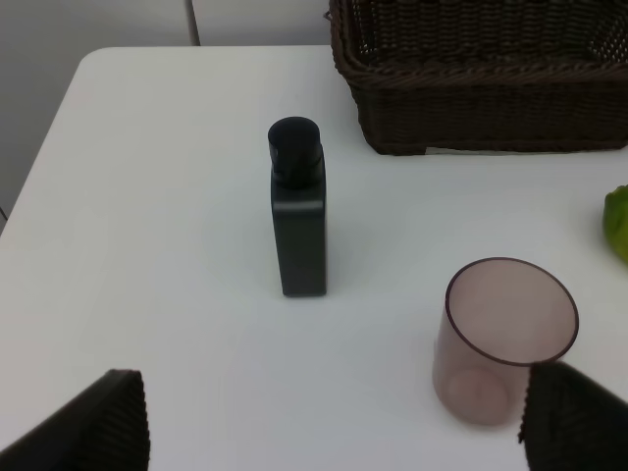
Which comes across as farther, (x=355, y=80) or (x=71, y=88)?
(x=71, y=88)

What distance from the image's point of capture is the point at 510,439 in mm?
367

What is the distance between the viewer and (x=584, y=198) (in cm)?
49.3

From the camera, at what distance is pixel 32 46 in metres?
0.674

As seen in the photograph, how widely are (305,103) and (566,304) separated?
0.350 metres

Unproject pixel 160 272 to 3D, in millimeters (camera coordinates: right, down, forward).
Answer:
(-121, 25, 455)

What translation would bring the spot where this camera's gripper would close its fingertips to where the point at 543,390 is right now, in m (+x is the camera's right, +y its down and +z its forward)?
(0.038, -0.002, -0.012)

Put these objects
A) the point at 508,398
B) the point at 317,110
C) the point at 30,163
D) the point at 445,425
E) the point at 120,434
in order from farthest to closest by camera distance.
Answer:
the point at 30,163
the point at 317,110
the point at 445,425
the point at 508,398
the point at 120,434

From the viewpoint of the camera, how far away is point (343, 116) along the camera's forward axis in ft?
1.868

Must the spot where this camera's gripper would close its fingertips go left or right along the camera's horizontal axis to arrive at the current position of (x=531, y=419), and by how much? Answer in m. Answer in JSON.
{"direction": "right", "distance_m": 0.038}

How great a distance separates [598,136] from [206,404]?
38.0 centimetres

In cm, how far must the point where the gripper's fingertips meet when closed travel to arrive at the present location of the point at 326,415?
26.8

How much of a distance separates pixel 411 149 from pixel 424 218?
7.2cm

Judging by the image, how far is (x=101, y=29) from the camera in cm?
65.7

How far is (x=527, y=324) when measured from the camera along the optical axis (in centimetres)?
34.4

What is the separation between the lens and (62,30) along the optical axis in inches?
25.96

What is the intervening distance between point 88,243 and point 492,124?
340 mm

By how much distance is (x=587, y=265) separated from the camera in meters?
0.450

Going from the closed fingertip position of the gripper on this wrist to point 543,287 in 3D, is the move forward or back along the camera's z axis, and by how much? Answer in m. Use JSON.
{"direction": "forward", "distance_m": 0.197}

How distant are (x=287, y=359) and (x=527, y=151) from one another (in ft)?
0.930

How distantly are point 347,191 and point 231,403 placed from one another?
0.678 feet

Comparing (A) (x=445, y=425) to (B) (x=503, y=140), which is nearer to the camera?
(A) (x=445, y=425)

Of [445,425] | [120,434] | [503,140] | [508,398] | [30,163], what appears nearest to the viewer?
[120,434]

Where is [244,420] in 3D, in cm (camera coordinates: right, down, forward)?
(-4.7, 11.5, 37.8)

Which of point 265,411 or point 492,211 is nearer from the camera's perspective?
point 265,411

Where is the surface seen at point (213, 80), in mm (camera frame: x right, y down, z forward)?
(-108, -161, 608)

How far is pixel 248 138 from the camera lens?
0.552m
